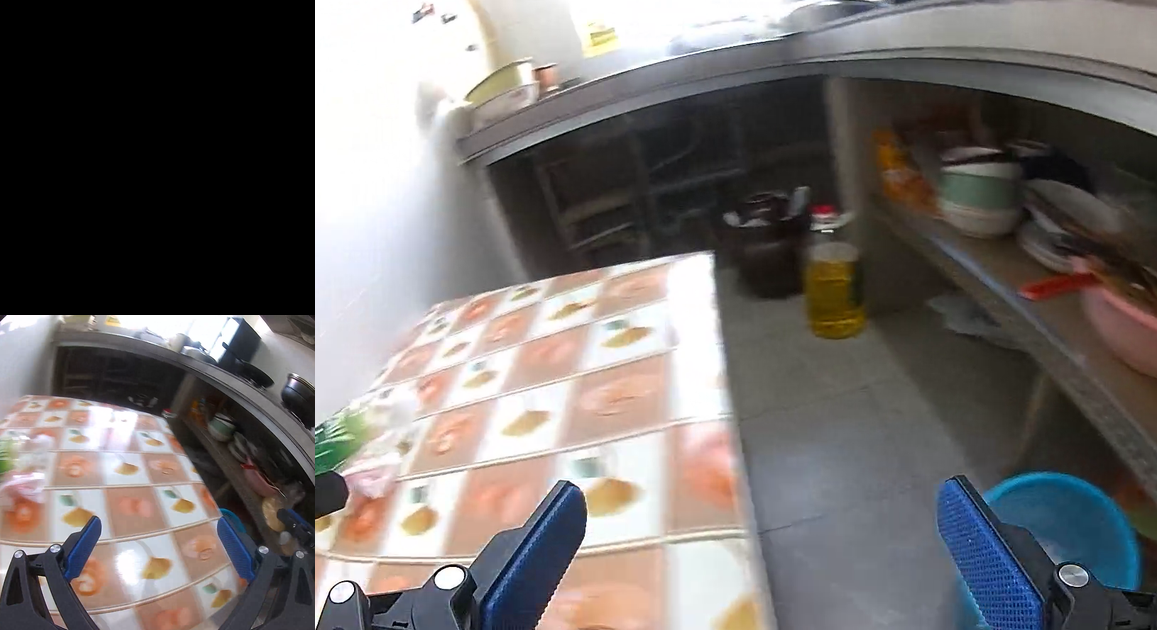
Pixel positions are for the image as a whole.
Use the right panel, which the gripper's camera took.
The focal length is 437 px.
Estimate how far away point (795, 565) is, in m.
0.688
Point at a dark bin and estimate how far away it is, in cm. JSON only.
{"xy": [766, 248], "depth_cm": 125.1}
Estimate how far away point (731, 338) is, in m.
1.243
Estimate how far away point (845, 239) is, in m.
1.055
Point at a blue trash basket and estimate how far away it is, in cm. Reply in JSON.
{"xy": [1072, 531], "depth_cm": 47.3}
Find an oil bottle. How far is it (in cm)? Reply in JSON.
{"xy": [834, 291], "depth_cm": 109.4}
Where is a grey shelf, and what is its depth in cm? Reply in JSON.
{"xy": [1001, 283], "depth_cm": 58.3}
